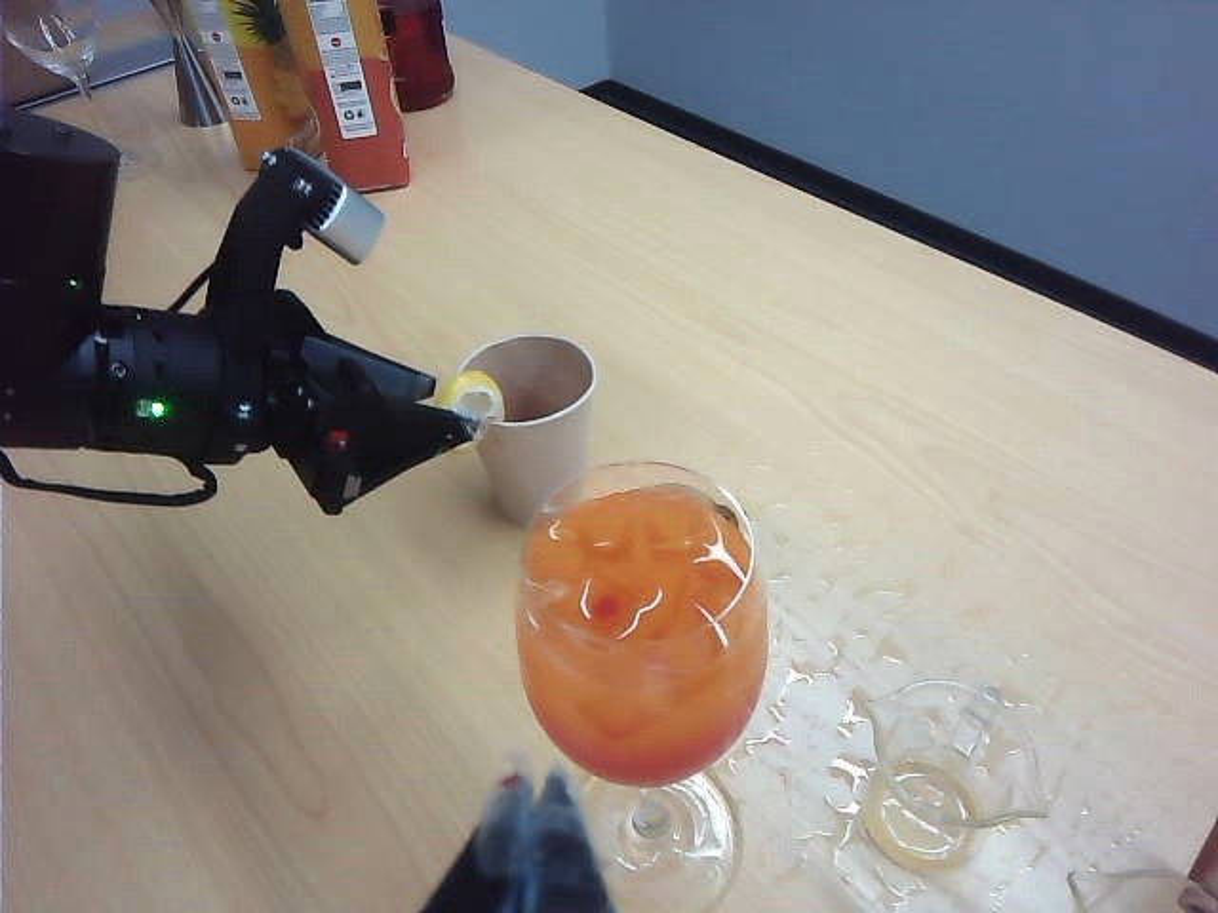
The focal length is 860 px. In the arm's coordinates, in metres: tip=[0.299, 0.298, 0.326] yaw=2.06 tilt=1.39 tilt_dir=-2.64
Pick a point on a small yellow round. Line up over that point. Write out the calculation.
Small yellow round: at (472, 396)
Where the gripper would land: below the image
Error right in the image ≈ -0.075 m
Error up in the image ≈ 0.290 m
Image right, in the arm's axes = (cos(yaw), sin(yaw)) = (cos(2.06), sin(2.06)) = (-0.470, 0.883)
Image up, in the arm's axes = (-sin(yaw), cos(yaw)) = (-0.883, -0.470)
Move = error right × image right + error up × image up = -0.075 × (-0.470, 0.883) + 0.290 × (-0.883, -0.470) = (-0.221, -0.203) m
Goal = tip + move = (0.299, 0.298) + (-0.221, -0.203) = (0.078, 0.095) m
Distance to move = √((-0.221)² + (-0.203)²) = 0.300 m
Lined up before moving (within 0.02 m)? 0.300 ≥ 0.02, so no
